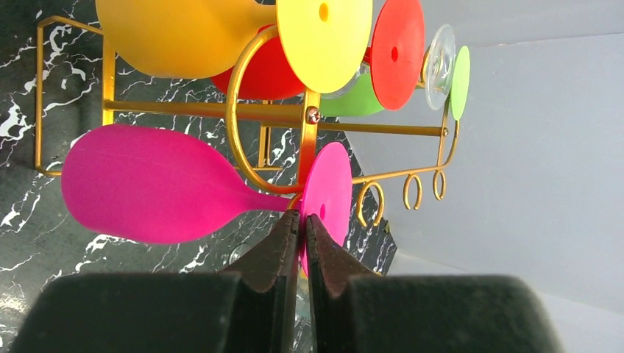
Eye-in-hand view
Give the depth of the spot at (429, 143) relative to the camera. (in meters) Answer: 0.697 meters, roughly.
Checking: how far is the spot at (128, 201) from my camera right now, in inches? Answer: Approximately 6.9 inches.
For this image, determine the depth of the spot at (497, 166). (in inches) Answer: Estimated at 25.9 inches.
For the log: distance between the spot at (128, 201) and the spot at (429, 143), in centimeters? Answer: That's roughly 64.6 centimeters.
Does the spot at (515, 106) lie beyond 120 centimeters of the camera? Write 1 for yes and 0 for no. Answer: 0
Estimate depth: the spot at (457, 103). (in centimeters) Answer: Estimated at 33.3 centimeters.
